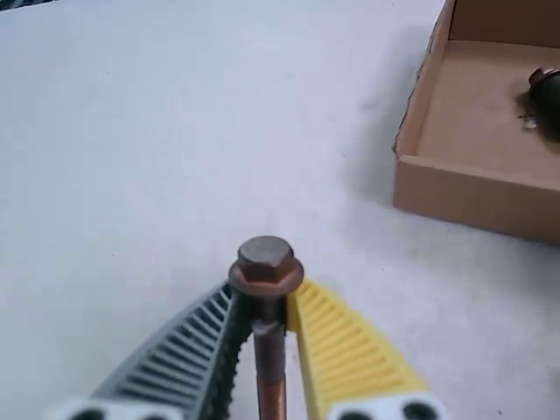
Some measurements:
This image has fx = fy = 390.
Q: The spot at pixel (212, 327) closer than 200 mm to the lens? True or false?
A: true
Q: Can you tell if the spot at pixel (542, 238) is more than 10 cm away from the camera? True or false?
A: true
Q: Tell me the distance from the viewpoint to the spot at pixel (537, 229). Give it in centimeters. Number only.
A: 18
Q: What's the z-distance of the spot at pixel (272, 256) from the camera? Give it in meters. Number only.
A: 0.11
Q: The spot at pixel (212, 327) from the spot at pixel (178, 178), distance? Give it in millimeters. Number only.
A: 163
